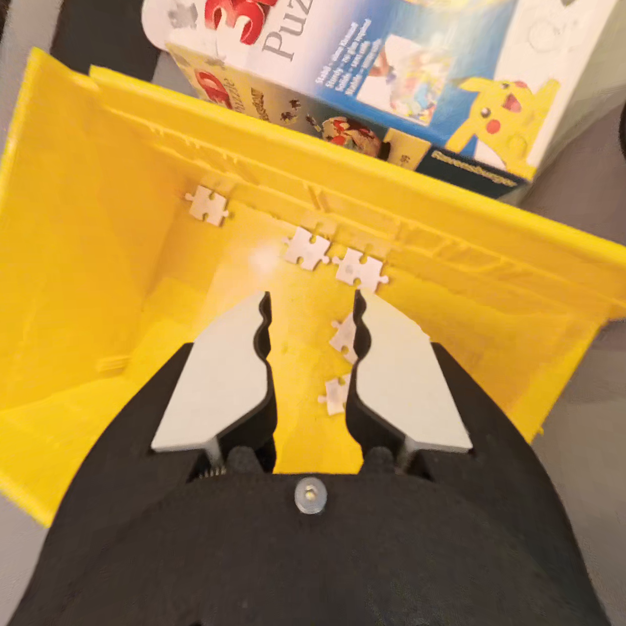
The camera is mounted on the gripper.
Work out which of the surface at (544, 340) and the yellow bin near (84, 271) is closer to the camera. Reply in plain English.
Out of the surface at (544, 340) and the yellow bin near (84, 271), closest to the camera is the surface at (544, 340).
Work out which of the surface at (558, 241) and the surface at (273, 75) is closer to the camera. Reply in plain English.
Out of the surface at (558, 241) and the surface at (273, 75), closest to the camera is the surface at (558, 241).
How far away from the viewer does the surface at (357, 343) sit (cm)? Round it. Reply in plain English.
Seen from the camera, the surface at (357, 343) lies at a depth of 10 cm.
